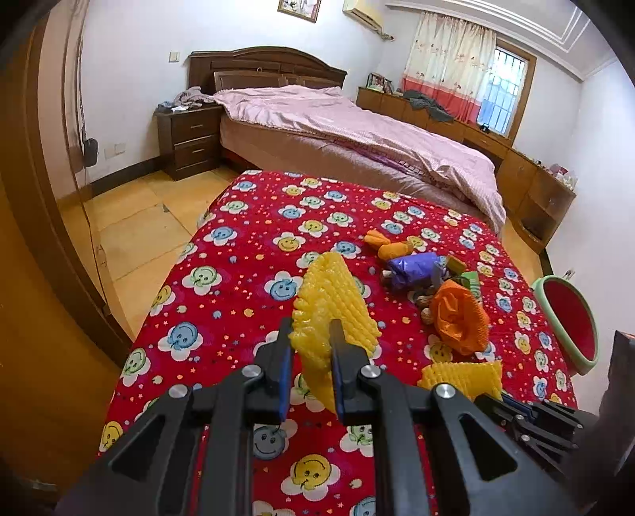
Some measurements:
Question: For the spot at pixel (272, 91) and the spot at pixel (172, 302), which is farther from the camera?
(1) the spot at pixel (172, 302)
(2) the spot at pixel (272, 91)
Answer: 2

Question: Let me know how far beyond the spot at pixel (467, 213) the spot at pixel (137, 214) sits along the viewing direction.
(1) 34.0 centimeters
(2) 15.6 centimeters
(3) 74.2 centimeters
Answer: 1

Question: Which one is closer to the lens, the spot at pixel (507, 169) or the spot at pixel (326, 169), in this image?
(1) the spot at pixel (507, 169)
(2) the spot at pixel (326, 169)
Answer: 2

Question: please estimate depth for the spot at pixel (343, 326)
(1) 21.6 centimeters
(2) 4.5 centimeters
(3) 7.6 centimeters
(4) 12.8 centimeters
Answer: 4

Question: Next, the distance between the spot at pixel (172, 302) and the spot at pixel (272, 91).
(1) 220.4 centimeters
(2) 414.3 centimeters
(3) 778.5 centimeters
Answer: 1

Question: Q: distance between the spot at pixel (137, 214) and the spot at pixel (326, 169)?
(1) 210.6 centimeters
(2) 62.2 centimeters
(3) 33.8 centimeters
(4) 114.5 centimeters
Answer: 4

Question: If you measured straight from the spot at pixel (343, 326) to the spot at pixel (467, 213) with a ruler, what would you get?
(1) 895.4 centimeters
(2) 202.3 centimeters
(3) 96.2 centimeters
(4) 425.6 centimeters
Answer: 3

